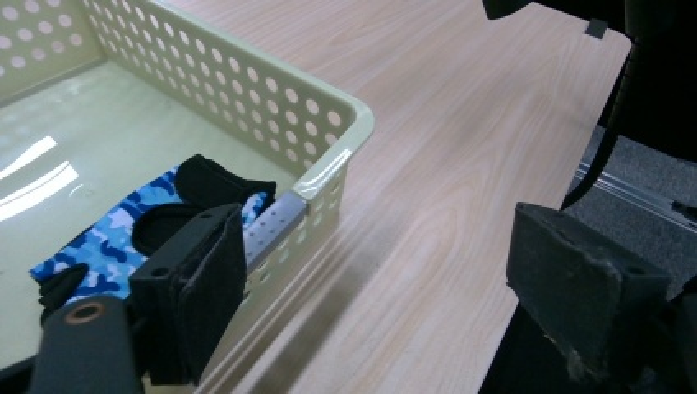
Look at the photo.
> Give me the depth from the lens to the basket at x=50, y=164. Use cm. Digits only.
24.3
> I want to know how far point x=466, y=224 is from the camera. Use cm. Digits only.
24.5
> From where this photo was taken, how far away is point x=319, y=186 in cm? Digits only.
14.8
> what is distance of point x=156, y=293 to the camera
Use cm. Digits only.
6.3
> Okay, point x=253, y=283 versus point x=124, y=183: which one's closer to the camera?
point x=253, y=283
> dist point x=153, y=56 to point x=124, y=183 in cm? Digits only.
10.2
